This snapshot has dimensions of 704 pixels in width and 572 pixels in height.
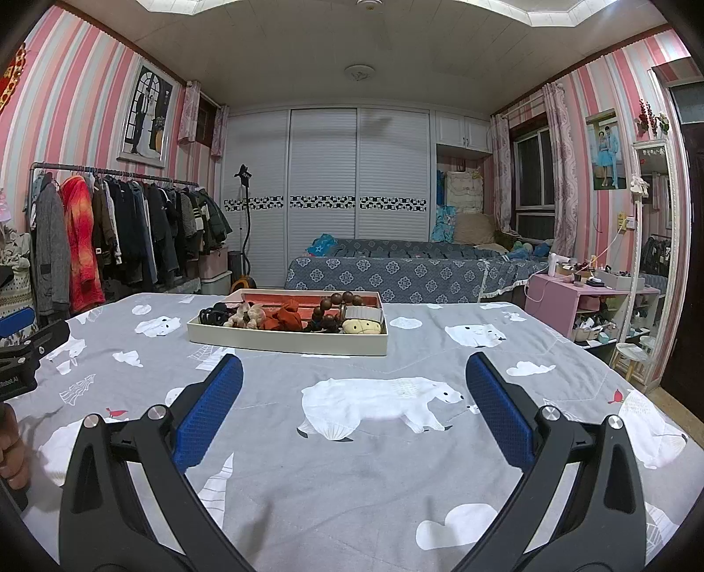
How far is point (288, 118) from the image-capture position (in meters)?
3.23

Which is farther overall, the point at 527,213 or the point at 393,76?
the point at 527,213

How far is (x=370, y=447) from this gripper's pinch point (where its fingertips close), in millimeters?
136

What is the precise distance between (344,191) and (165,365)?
3428 millimetres

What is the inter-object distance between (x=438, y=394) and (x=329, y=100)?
3.89 meters

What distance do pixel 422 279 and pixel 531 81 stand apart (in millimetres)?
2687

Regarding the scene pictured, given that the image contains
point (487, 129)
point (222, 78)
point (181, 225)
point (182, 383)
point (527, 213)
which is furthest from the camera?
point (487, 129)

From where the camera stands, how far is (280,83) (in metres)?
2.64

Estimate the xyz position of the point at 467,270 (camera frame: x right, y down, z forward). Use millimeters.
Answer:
(745, -62, 1645)

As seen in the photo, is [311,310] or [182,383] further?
[311,310]

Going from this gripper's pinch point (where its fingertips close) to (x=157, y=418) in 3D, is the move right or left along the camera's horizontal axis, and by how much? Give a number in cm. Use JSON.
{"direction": "left", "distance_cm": 5.8}

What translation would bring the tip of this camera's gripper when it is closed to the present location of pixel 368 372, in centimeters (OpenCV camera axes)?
(2.2, 8.4, 21.3)

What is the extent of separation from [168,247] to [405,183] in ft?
9.59

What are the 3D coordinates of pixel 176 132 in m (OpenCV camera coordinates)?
(-1.927, -1.625, 2.213)

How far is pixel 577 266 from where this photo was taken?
1483 mm

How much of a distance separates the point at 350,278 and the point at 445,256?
1.52 m

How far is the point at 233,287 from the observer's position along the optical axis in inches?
124.54

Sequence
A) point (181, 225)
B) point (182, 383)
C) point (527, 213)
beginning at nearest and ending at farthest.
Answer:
point (182, 383) → point (181, 225) → point (527, 213)

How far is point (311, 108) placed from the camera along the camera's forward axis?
3.20m

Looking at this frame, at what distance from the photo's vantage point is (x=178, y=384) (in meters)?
0.27

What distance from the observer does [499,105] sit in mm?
2729

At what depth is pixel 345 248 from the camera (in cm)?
317.4

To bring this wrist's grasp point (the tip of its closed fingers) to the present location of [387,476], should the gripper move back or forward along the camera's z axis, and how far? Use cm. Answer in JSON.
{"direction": "forward", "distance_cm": 4.2}

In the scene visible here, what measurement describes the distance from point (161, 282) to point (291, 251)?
2027 mm

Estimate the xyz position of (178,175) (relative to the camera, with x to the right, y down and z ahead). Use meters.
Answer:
(-1.947, -1.181, 2.456)

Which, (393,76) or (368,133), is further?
(368,133)

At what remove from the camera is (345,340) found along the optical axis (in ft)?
1.26
